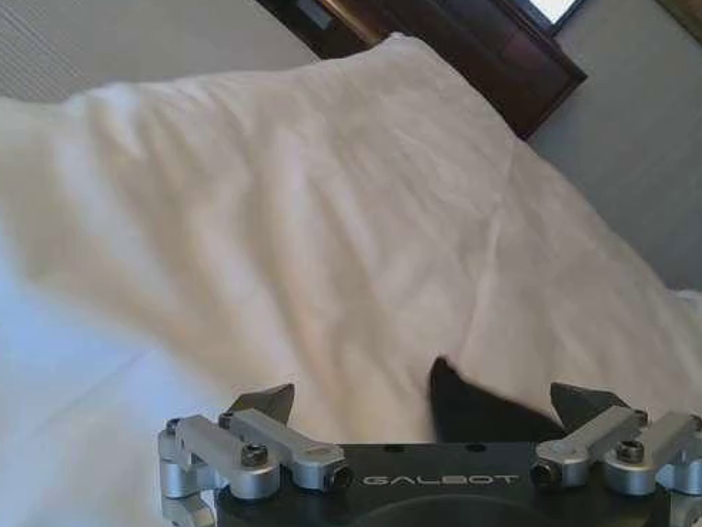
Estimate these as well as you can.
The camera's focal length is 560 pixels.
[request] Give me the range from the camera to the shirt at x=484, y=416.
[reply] Roughly 31.5 cm.
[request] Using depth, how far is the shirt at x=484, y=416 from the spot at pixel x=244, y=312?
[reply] Roughly 14.8 cm.
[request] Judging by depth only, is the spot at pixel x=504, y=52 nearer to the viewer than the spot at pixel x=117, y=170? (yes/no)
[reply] No.
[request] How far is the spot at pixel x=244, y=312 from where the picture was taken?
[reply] Roughly 26.8 cm.
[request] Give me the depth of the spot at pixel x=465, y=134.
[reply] Roughly 88.9 cm.
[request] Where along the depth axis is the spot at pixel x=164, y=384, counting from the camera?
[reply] Roughly 21.0 cm.
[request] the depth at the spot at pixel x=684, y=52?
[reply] Roughly 287.9 cm.
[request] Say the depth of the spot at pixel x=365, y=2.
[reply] Roughly 277.7 cm.
